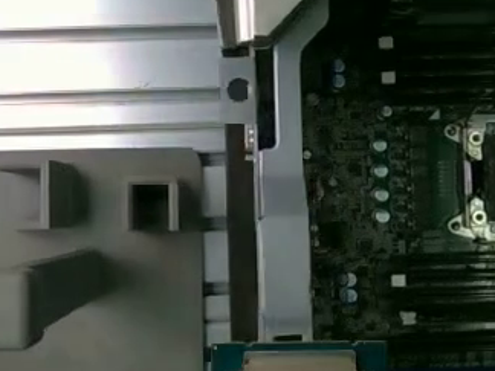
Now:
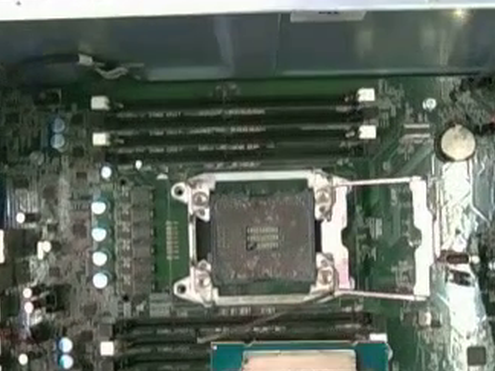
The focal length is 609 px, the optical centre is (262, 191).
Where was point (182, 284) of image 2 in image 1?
[456, 221]
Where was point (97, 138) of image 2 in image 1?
[385, 76]
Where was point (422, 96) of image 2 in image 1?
out of view
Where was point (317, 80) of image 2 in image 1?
out of view
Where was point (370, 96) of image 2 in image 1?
out of view
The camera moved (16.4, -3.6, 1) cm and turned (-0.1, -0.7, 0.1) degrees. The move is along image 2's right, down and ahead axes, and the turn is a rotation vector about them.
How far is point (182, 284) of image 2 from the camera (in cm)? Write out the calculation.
In image 1: (456, 221)
Lens distortion: small
With the camera's turn undone = (456, 221) rotated by (0.1, 0.7, -0.1) degrees = (464, 220)
Shift in x = 464 − 182 = 282 px
Pixels from centre = 464 − 262 = 202 px
Depth = (focal length × move right − pixels from centre × move ahead) ÷ shift = (609 × 16.4 − 202 × 1) ÷ 282 = (9987.6 − 202) ÷ 282 = 9785.6 ÷ 282 = 34.7 cm
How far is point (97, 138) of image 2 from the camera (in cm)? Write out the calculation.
In image 1: (385, 76)
Lens distortion: small
With the camera's turn undone = (385, 76) rotated by (0.1, 0.7, -0.1) degrees = (393, 74)
Shift in x = 393 − 97 = 296 px
Pixels from centre = 393 − 262 = 131 px
Depth = (focal length × move right − pixels from centre × move ahead) ÷ shift = (609 × 16.4 − 131 × 1) ÷ 296 = (9987.6 − 131) ÷ 296 = 9856.6 ÷ 296 = 33.3 cm
